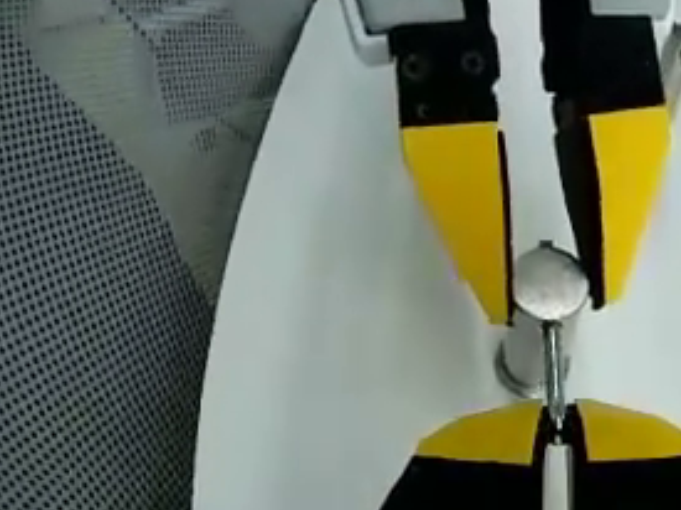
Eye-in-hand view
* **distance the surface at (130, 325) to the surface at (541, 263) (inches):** 7
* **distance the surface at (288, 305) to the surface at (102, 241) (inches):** 3
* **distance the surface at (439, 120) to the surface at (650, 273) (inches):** 5
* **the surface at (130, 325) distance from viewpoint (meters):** 0.21
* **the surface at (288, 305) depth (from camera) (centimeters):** 20
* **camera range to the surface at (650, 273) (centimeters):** 17
